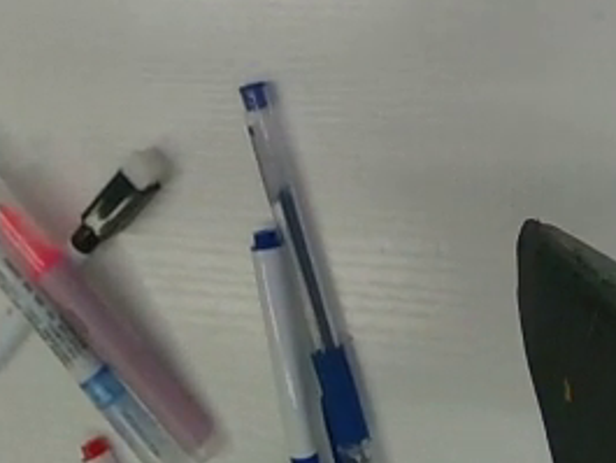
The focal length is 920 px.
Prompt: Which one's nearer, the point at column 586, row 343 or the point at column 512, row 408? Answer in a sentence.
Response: That's the point at column 586, row 343.

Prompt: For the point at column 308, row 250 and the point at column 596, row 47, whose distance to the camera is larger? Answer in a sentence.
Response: That's the point at column 308, row 250.

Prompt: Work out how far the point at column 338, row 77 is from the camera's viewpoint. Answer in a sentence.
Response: It's 10.5 in away.

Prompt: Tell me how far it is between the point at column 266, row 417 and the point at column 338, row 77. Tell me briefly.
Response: Just about 4.4 in.

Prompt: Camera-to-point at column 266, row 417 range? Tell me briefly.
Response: Estimated at 11.9 in.

